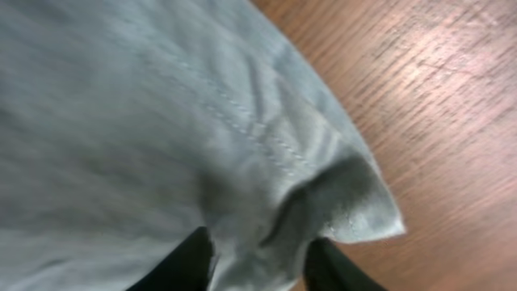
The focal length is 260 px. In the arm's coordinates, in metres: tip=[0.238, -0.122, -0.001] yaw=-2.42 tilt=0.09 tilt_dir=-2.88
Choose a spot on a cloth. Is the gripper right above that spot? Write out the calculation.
Cloth: pixel (178, 129)
Spot straight below the gripper: (254, 228)
Offset right in the picture ≈ -0.023 m
Offset up in the picture ≈ 0.042 m
Picture right, in the arm's axes = (cos(yaw), sin(yaw)) = (cos(-2.42), sin(-2.42)) = (-0.751, -0.661)
Picture up, in the arm's axes = (-sin(yaw), cos(yaw)) = (0.661, -0.751)
Move = offset right · picture right + offset up · picture up = -0.023 · (-0.751, -0.661) + 0.042 · (0.661, -0.751) = (0.045, -0.016) m
Target = tip + move = (0.238, -0.122) + (0.045, -0.016) = (0.283, -0.138) m
Distance to move = √(0.045² + (-0.016)²) = 0.048 m
Lined up (within 0.02 m)? 0.048 ≥ 0.02, so no
